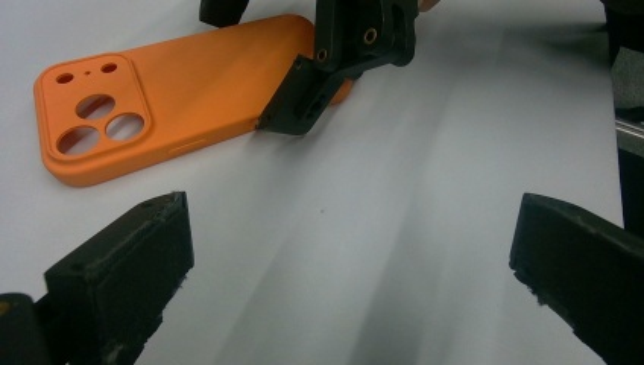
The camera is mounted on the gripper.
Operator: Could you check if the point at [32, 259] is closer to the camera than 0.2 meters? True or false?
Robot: True.
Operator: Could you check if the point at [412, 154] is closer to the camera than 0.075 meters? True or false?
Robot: False.
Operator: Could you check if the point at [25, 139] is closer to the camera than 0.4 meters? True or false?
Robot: True.
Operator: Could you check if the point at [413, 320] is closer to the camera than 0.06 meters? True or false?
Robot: False.
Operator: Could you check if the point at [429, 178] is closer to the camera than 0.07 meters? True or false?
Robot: False.
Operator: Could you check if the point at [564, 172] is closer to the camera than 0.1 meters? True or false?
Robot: False.
